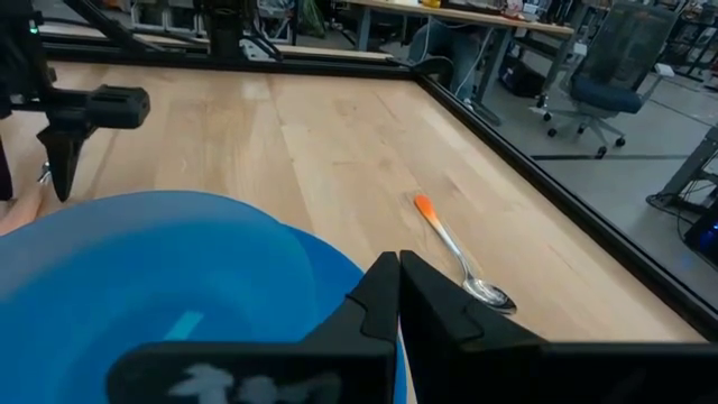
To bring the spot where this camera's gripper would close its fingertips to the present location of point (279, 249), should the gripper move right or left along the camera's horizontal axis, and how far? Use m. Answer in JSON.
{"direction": "left", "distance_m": 0.061}

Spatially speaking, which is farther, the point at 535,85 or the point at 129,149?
the point at 535,85

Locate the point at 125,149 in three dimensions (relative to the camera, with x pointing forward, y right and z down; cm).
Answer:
(38.7, -25.5, -5.7)

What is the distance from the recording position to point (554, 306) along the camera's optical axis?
0.310 metres

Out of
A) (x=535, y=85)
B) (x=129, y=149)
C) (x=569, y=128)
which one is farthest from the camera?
(x=535, y=85)

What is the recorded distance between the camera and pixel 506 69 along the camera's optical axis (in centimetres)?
360.1

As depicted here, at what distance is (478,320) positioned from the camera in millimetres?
64

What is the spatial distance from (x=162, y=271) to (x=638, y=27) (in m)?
3.192

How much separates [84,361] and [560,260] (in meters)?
0.392

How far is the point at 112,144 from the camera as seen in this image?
0.391 metres

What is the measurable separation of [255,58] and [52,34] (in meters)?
0.309

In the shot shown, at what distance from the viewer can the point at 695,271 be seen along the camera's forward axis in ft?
5.985

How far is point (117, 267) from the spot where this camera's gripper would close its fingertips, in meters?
0.208

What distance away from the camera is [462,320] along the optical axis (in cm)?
6.4

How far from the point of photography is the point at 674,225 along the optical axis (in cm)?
214.8

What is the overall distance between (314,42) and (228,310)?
3393 mm

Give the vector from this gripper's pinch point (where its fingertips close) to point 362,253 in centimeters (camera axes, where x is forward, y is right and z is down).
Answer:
(21.6, -0.9, 2.7)

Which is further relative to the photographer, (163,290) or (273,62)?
(273,62)

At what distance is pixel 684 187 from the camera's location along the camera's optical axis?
2.354 meters

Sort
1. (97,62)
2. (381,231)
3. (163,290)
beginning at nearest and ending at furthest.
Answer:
1. (163,290)
2. (381,231)
3. (97,62)

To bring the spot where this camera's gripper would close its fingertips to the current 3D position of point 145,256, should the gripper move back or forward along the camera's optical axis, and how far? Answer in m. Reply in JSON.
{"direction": "forward", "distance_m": 0.128}

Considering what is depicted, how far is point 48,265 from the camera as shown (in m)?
0.208

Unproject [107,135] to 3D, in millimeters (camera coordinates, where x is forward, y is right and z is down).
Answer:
(403, -286, -76)

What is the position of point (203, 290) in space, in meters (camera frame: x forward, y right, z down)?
(0.249, -0.109, 0.060)

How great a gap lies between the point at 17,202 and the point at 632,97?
123.45 inches

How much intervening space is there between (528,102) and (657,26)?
48.01 inches

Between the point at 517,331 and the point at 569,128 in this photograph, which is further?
the point at 569,128
